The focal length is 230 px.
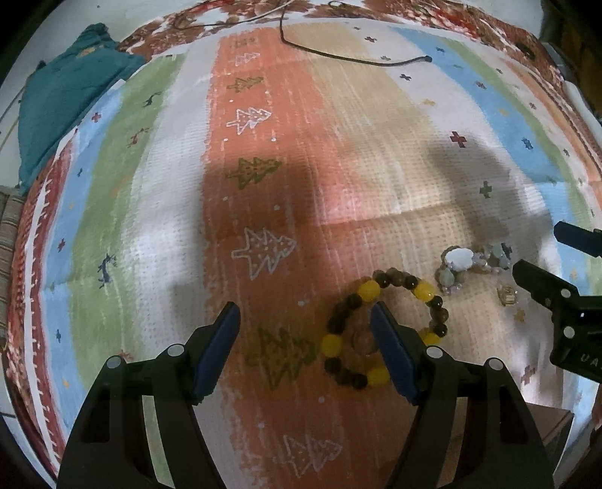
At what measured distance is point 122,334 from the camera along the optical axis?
0.129m

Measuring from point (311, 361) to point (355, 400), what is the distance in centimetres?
3.7

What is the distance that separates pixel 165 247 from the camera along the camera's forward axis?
146 mm

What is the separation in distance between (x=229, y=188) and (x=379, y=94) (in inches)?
6.95

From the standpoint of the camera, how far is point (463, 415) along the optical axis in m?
0.103

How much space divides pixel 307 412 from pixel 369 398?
3.8 centimetres

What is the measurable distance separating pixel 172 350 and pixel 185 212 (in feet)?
0.371

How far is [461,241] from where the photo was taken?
14.2 cm

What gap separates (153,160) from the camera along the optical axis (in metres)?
0.175

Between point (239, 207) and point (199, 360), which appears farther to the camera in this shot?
point (239, 207)

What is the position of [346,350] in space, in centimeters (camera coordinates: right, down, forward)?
(2.4, 6.0, 12.4)

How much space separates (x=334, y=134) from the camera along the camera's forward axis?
174 millimetres

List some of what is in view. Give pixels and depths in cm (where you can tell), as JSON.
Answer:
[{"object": "striped cloth", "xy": [169, 188], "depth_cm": 16.2}, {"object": "bead bracelet", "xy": [379, 376]}]

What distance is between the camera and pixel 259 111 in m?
0.186

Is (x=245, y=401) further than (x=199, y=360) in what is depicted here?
Yes

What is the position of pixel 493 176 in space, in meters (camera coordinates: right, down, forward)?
(0.175, -0.066, 0.153)

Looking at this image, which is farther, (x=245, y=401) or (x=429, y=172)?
(x=429, y=172)

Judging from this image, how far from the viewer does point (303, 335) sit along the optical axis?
12.8cm
